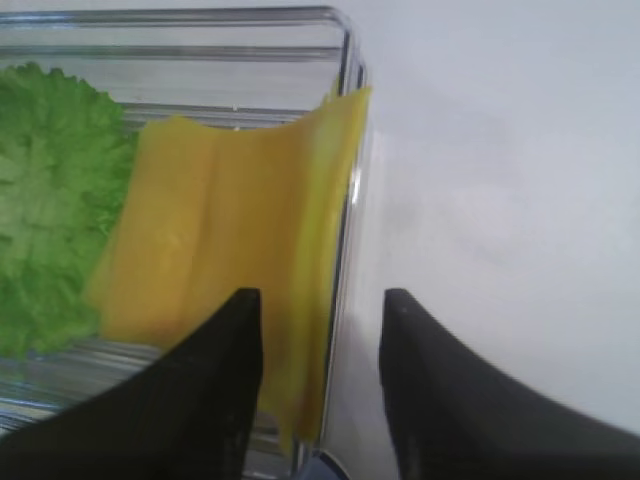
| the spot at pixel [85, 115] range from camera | 7.9 in. |
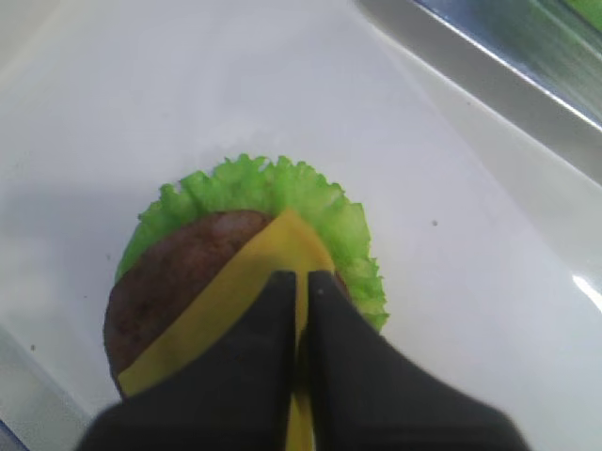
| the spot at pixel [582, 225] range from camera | 7.7 in. |
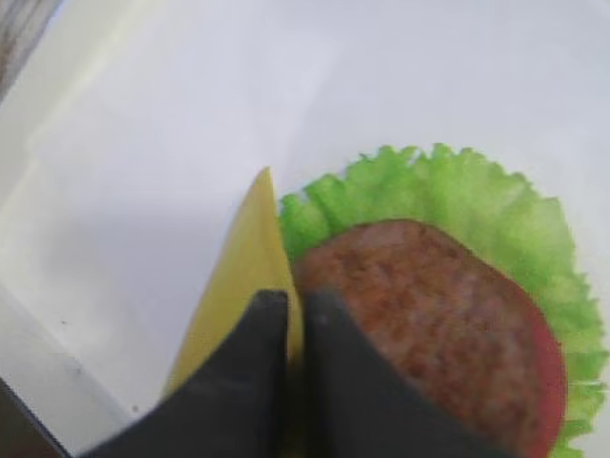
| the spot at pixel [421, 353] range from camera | 7.0 in. |
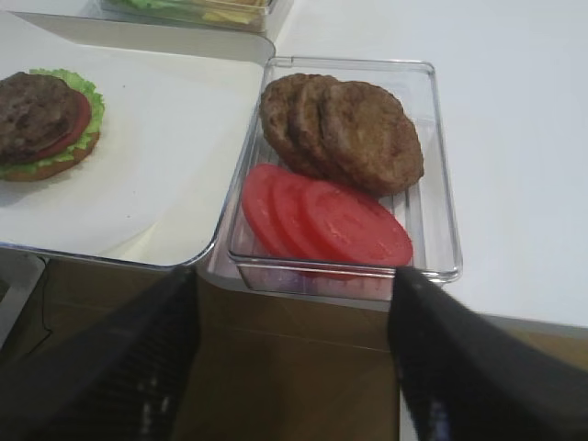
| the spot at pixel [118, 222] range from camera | 12.7 in. |
